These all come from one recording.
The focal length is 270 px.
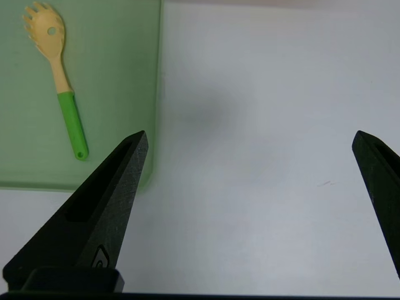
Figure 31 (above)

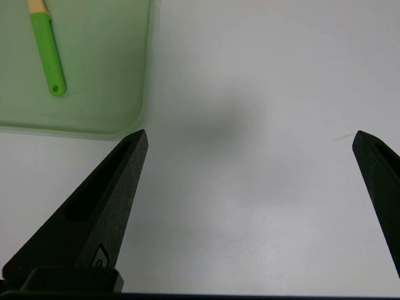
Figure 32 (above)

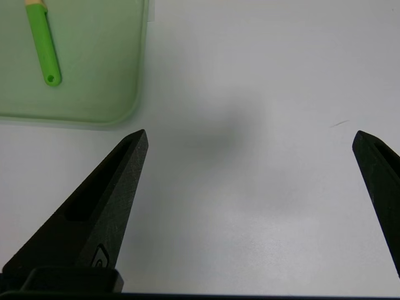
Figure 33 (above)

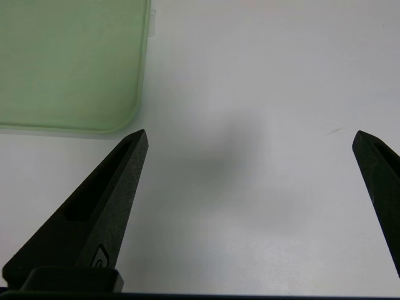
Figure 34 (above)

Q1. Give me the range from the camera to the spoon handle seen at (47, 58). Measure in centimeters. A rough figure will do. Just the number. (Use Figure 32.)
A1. 27

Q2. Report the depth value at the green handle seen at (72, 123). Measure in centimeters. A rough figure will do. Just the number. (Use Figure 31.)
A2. 31

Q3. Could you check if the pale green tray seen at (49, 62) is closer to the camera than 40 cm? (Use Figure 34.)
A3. Yep.

